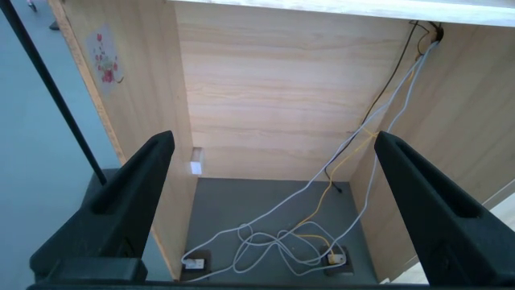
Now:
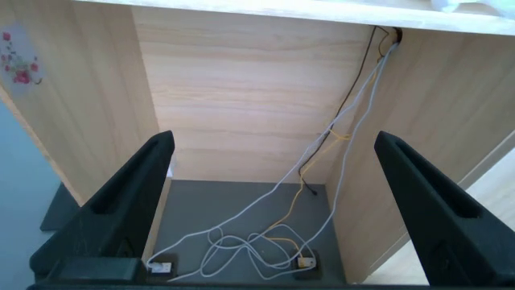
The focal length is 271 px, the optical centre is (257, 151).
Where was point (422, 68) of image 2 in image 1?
[468, 66]
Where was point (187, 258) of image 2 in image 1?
[219, 255]
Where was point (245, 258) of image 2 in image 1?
[277, 255]
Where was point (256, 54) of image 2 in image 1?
[294, 53]
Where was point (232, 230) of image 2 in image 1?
[261, 227]
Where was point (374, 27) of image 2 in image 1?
[414, 25]
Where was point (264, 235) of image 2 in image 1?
[293, 232]
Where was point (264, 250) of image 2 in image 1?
[294, 247]
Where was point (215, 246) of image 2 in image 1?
[246, 242]
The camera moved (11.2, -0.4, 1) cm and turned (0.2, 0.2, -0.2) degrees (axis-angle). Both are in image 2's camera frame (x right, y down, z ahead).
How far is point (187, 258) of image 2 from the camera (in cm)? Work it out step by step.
In image 1: (219, 255)
Lens distortion: small
Corrected for the turn = (219, 255) rotated by (-0.2, -0.2, 0.2) degrees = (218, 256)
Shift in x = 218 - 187 = 31 px
Pixels from centre = 218 - 257 = -39 px
Depth = (focal length × move right - pixels from centre × move ahead) / shift = (271 × 11.2 - (-39) × 1) / 31 = (3035.2 - (-39)) / 31 = 3074.2 / 31 = 99.2 cm
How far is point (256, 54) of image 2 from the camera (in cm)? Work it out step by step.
In image 1: (294, 53)
Lens distortion: small
Corrected for the turn = (294, 53) rotated by (-0.2, -0.2, 0.2) degrees = (293, 54)
Shift in x = 293 - 256 = 37 px
Pixels from centre = 293 - 257 = 36 px
Depth = (focal length × move right - pixels from centre × move ahead) / shift = (271 × 11.2 - 36 × 1) / 37 = (3035.2 - 36) / 37 = 2999.2 / 37 = 81.1 cm
